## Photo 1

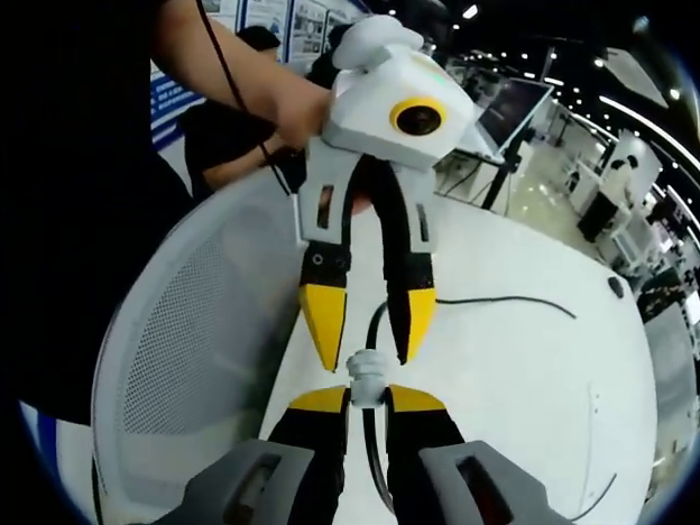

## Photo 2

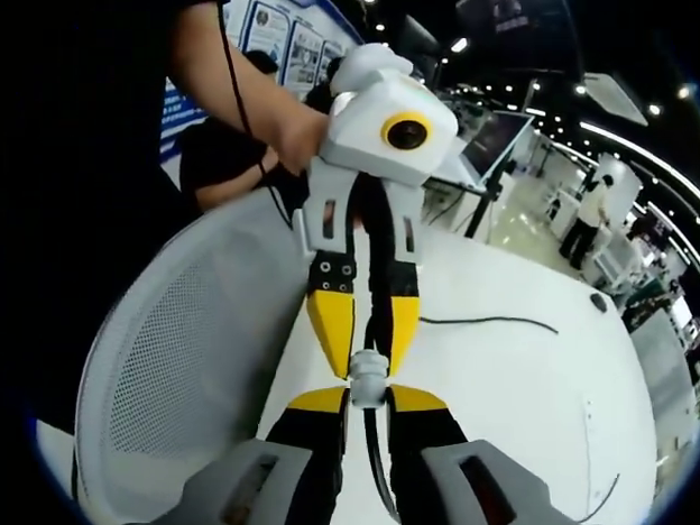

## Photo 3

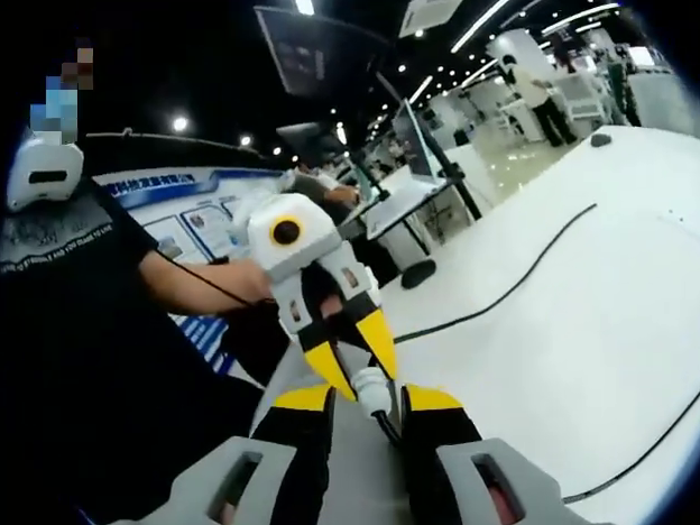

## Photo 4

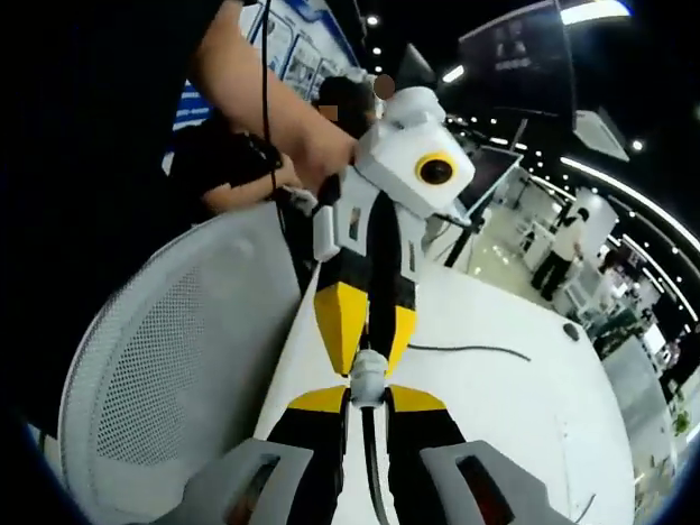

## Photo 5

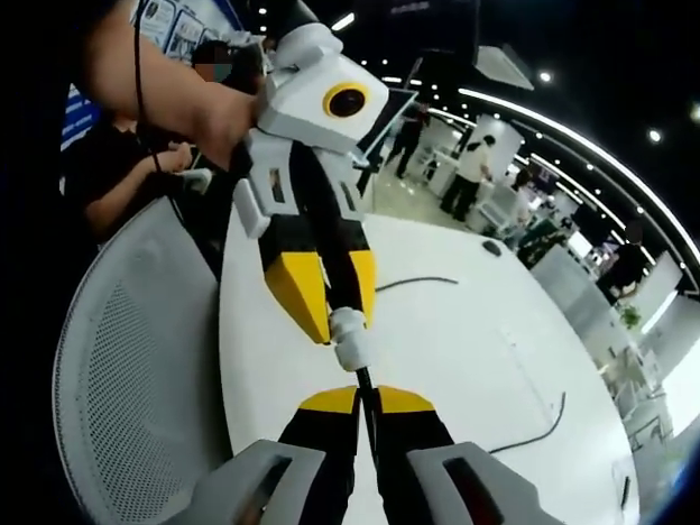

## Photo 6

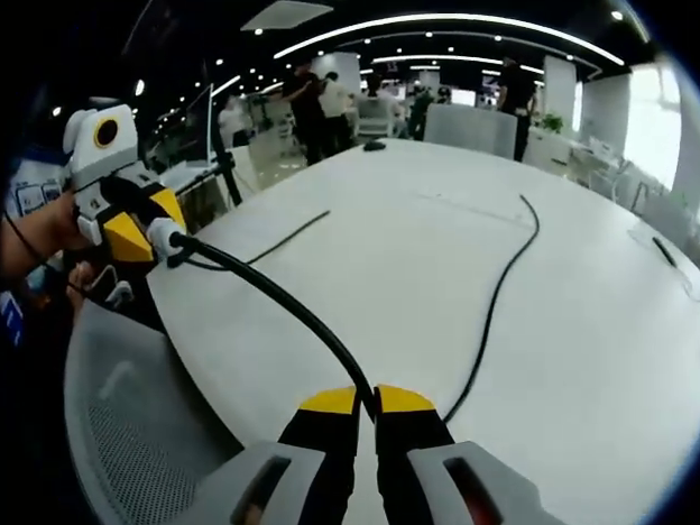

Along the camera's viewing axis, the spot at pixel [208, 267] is 42.5 cm out.
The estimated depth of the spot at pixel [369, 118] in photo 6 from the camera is 265.5 cm.
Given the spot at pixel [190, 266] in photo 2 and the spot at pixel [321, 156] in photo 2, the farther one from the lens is the spot at pixel [190, 266] in photo 2.
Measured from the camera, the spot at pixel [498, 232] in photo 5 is 266.6 cm away.
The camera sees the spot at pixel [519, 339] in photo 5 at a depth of 47.8 cm.
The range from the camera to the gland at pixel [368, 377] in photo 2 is 11.0 cm.
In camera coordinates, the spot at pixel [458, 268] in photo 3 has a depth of 48.4 cm.
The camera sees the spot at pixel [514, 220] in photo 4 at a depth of 409.2 cm.
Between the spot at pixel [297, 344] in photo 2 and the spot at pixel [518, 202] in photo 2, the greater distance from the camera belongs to the spot at pixel [518, 202] in photo 2.
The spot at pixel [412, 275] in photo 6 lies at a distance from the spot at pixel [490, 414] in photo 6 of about 22.0 cm.
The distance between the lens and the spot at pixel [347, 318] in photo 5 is 11.4 cm.
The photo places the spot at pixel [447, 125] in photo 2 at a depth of 10.7 cm.
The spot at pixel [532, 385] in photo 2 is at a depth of 27.6 cm.
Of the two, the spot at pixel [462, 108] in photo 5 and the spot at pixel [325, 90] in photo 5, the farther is the spot at pixel [462, 108] in photo 5.
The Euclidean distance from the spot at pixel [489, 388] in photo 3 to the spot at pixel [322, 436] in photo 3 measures 26.0 cm.
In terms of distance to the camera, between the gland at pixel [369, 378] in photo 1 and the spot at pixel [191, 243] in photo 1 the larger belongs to the spot at pixel [191, 243] in photo 1.
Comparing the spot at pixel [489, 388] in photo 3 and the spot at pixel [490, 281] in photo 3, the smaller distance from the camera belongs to the spot at pixel [489, 388] in photo 3.
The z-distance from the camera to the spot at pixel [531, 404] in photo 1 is 23.3 cm.
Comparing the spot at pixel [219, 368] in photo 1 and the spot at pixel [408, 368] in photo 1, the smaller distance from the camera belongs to the spot at pixel [219, 368] in photo 1.
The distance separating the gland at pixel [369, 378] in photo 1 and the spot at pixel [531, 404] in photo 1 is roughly 33.3 cm.
